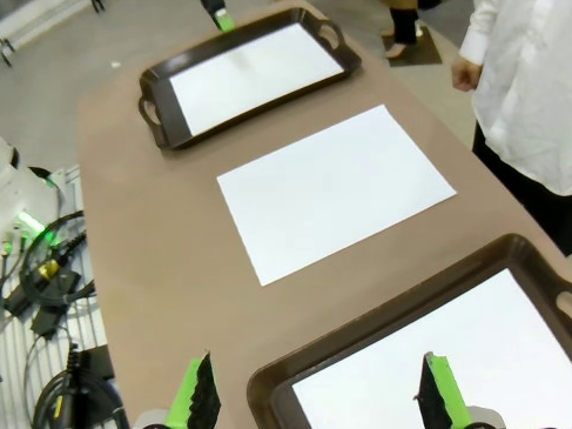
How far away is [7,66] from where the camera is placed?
3.484 metres

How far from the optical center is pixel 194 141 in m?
0.708

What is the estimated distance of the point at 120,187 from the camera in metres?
0.704

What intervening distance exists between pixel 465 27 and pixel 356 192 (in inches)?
85.34

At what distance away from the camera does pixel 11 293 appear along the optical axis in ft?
2.569

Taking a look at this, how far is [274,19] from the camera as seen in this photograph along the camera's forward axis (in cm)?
87.2

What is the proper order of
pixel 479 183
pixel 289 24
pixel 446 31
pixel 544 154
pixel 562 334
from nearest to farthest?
pixel 562 334 → pixel 479 183 → pixel 544 154 → pixel 289 24 → pixel 446 31

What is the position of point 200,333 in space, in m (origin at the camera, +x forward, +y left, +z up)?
(0.522, 0.111, -0.150)

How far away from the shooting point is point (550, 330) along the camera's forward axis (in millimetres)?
415

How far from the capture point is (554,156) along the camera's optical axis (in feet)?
1.975

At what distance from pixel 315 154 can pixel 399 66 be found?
1628 mm

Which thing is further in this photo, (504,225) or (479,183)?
(479,183)

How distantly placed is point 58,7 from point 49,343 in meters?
4.200

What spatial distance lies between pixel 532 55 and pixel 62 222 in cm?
95.6

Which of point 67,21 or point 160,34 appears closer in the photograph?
point 160,34

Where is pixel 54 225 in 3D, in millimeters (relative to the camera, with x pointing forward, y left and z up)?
(845, 514, -16)

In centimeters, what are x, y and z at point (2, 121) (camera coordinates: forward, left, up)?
(282.0, 227.9, 77.5)

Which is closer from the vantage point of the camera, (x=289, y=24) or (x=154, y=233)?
(x=154, y=233)

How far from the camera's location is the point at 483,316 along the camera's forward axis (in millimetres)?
447

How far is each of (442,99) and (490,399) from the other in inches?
67.71

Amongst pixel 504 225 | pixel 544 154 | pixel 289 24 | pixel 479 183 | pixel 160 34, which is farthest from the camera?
pixel 160 34

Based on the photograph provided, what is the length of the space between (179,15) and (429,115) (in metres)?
2.945

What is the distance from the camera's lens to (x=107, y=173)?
73.4 centimetres
